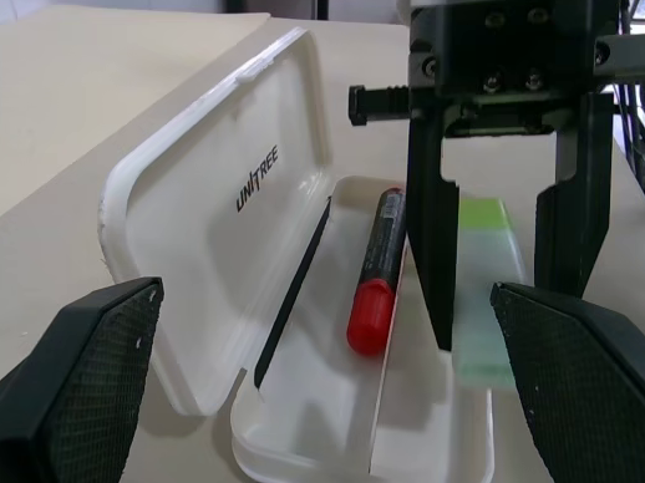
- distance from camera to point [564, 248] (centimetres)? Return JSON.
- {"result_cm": 13.8}
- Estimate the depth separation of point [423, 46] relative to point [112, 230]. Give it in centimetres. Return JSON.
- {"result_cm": 3.8}
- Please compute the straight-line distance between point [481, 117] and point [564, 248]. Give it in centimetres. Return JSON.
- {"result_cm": 4.5}
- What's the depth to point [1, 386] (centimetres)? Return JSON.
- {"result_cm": 5.9}
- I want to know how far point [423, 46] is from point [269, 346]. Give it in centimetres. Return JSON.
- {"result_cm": 11.8}
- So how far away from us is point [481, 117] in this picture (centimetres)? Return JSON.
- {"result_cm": 15.0}
